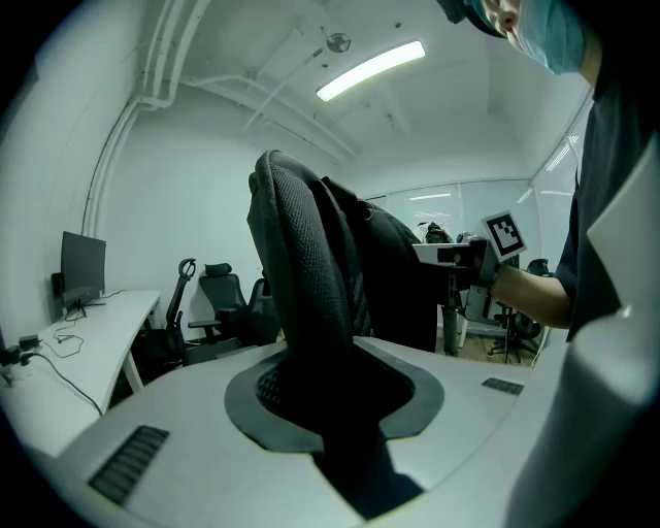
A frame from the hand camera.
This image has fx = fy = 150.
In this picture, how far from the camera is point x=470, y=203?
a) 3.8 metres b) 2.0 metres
b) 2.0 metres
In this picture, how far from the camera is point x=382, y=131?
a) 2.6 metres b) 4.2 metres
a) 2.6 metres
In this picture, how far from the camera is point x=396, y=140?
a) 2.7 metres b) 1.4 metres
a) 2.7 metres
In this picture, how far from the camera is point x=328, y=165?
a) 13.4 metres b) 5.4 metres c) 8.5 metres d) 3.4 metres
d) 3.4 metres
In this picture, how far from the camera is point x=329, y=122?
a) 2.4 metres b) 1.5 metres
a) 2.4 metres
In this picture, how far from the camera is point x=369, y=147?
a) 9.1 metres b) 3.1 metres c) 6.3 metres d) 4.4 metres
b) 3.1 metres
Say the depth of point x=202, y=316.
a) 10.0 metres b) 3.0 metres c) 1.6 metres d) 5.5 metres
c) 1.6 metres
